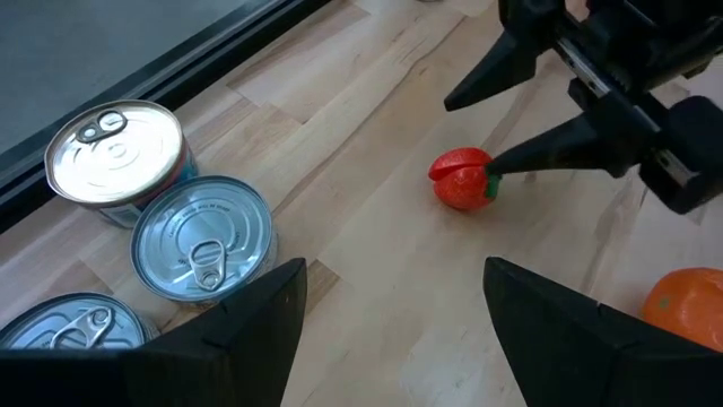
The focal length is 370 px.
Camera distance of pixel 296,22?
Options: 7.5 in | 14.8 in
14.8 in
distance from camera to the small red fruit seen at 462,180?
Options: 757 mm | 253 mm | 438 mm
253 mm
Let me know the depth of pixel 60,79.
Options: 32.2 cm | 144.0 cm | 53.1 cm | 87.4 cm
32.2 cm
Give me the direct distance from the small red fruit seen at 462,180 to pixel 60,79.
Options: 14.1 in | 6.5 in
14.1 in
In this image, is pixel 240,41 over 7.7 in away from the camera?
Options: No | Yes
Yes
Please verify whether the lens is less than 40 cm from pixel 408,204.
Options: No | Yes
Yes
